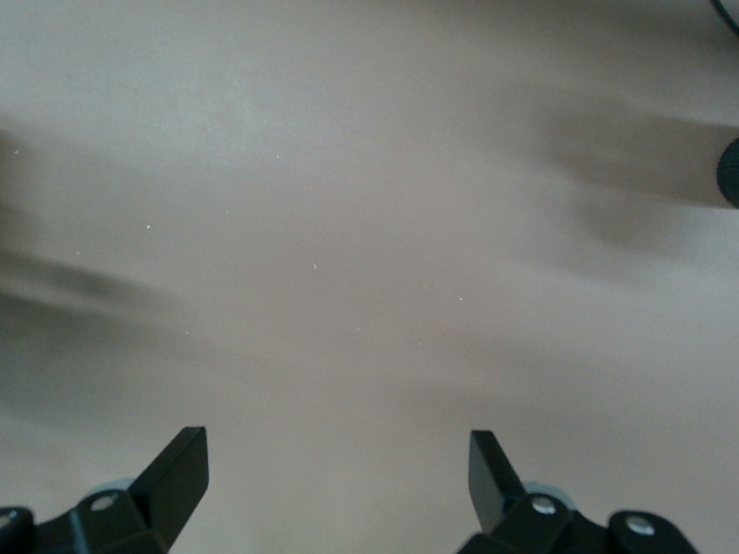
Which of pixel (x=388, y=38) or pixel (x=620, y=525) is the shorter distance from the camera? pixel (x=620, y=525)
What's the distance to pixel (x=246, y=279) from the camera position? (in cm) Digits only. 57.9
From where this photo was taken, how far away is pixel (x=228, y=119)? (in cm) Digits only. 54.7
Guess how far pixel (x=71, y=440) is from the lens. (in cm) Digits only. 62.4
